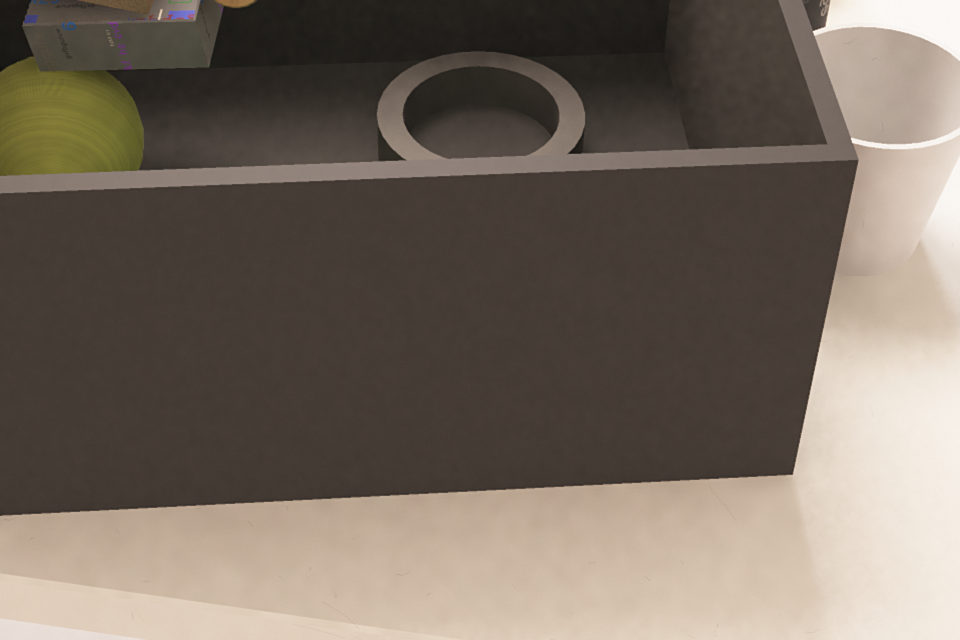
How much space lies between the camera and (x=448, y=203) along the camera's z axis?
2.189ft

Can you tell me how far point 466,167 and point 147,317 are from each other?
0.434 feet

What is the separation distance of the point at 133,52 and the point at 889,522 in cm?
38.0

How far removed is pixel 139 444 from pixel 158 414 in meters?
0.019

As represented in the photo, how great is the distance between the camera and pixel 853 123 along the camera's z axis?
89.8cm

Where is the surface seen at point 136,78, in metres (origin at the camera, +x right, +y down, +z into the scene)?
(-0.176, -0.123, 0.967)

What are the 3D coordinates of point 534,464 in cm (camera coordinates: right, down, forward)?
(2.2, 5.9, 77.0)

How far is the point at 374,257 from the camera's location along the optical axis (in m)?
0.682

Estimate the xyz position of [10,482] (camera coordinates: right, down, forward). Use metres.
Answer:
(-0.186, 0.064, 0.750)

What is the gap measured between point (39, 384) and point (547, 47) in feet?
1.232

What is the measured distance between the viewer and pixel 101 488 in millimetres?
757

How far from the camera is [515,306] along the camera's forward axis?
2.315ft

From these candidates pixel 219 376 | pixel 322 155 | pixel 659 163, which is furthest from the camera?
pixel 322 155

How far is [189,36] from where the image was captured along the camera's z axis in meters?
0.816

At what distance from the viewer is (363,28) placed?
96.5 cm

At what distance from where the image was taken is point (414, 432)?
2.460 ft

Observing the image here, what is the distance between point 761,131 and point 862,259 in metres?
0.119

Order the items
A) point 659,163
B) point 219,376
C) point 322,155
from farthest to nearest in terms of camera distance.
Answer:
point 322,155 > point 219,376 > point 659,163

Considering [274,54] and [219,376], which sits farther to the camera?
[274,54]

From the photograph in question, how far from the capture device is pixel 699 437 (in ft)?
2.515

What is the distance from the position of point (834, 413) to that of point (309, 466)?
0.229 meters

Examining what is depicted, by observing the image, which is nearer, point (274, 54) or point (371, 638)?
point (371, 638)
